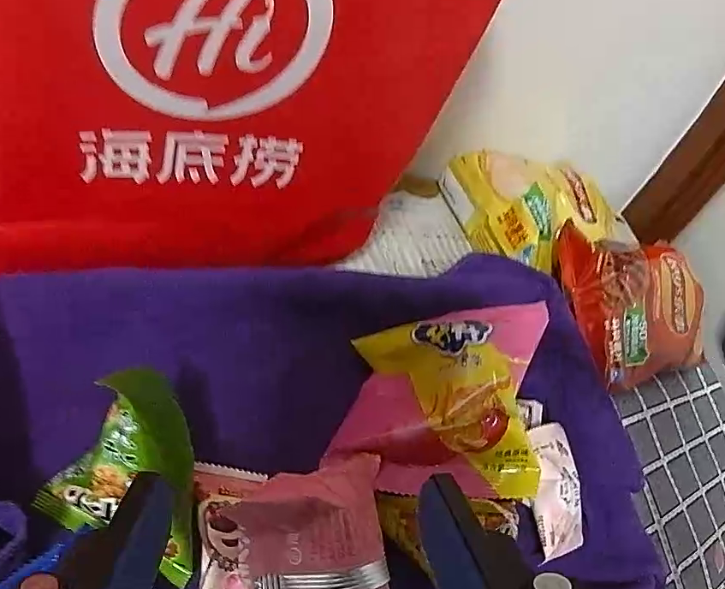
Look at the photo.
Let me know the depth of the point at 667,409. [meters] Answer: 0.373 m.
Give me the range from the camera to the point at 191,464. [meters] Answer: 0.190 m.
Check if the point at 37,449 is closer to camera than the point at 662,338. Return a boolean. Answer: True
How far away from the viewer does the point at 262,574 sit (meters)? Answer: 0.152 m.
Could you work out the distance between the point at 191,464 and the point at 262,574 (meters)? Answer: 0.057 m.
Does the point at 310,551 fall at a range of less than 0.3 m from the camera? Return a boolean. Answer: True
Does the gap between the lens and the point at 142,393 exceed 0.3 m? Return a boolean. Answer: False
